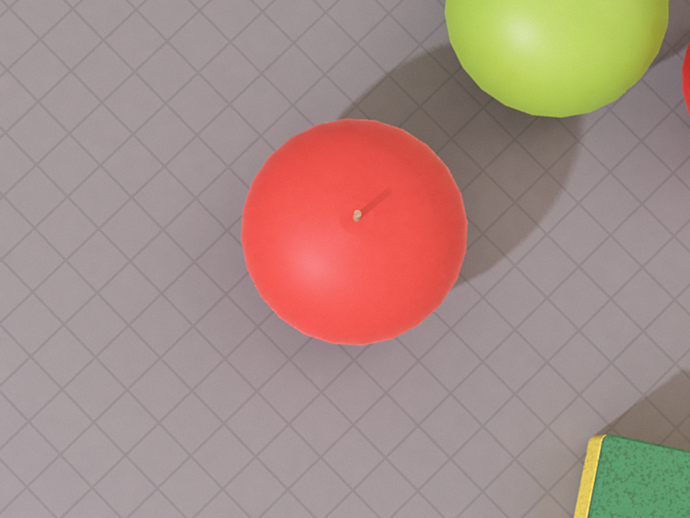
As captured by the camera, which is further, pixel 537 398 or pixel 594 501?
pixel 537 398

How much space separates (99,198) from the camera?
0.699 m

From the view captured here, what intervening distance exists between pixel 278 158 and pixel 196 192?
6.6 centimetres

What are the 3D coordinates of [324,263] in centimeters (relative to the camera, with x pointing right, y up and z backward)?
(-0.7, -0.2, -62.4)

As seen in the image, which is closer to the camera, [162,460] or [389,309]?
[389,309]

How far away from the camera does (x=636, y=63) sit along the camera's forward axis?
2.137ft

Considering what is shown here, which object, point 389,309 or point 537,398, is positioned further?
point 537,398

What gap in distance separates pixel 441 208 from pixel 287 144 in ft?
0.201

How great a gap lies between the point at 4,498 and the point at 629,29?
0.292 meters

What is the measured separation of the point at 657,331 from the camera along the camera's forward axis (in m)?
0.697

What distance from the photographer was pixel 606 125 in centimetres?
70.6

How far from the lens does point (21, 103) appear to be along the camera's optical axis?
27.67 inches

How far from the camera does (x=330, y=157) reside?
2.071 ft

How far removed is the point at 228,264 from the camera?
0.697m

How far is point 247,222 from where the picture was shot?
646 mm

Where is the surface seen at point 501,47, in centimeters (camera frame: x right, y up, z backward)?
(5.6, 7.6, -64.4)

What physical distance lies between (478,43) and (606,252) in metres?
0.105

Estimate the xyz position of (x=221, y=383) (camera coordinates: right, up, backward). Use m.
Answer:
(-0.047, -0.048, -0.692)

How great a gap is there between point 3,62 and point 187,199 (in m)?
0.090

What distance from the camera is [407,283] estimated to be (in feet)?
2.066

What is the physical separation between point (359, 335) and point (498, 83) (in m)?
0.105
